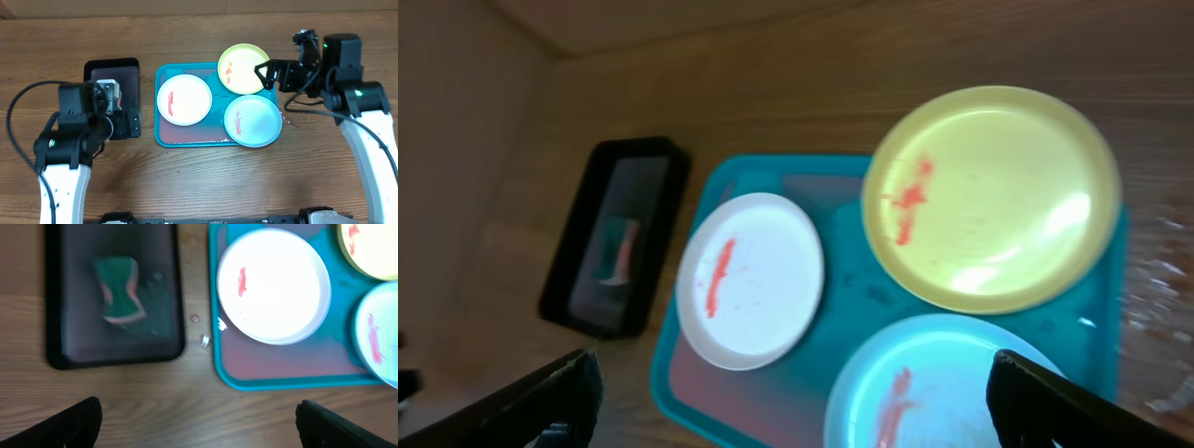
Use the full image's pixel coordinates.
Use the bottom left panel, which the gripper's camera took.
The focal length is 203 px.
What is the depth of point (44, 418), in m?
0.287
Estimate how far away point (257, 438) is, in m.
0.319
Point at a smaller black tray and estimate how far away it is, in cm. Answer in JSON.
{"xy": [112, 348], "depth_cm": 30.3}
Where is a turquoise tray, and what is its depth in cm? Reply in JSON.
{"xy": [280, 364], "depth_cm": 33.1}
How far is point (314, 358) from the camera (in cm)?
33.8
